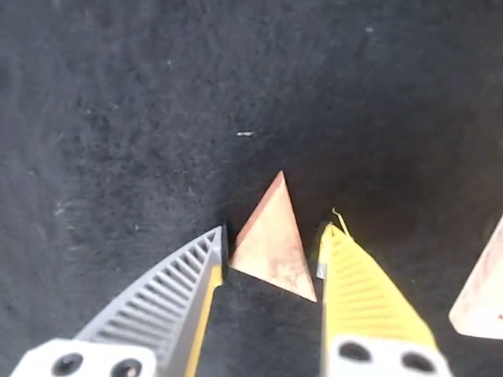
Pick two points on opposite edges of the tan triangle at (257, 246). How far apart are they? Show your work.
Physical size ≈ 2.2 cm
Edges: (233, 253), (300, 236)
Apparent size = √((300 − 233)² + (253 − 236)²) = 69 px
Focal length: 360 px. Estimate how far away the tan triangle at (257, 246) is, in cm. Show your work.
Depth = focal length × physical size / apparent size = 360 × 2.2 / 69 = 11.5 cm
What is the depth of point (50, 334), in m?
0.14
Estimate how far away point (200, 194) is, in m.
0.11
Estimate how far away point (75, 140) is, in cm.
10.1
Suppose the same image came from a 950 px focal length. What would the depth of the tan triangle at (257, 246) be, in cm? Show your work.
Depth = focal length × physical size / apparent size = 950 × 2.2 / 69 = 30.3 cm
